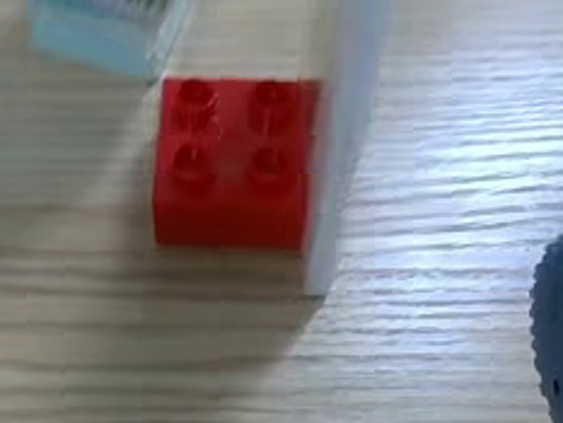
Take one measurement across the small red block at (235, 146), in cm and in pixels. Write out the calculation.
True span: about 3.5 cm
Endpoints: (231, 245), (238, 81)
Apparent span = sqrt((238 - 231)^2 + (245 - 81)^2) = 164 px
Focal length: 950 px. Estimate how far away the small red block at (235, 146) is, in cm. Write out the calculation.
Depth = focal length * true span / apparent span = 950 * 3.5 / 164 = 20.3 cm
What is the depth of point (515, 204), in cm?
21.3
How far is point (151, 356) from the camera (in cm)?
20.0
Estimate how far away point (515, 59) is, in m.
0.230
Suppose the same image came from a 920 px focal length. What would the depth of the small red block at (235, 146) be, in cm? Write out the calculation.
Depth = focal length * true span / apparent span = 920 * 3.5 / 164 = 19.6 cm
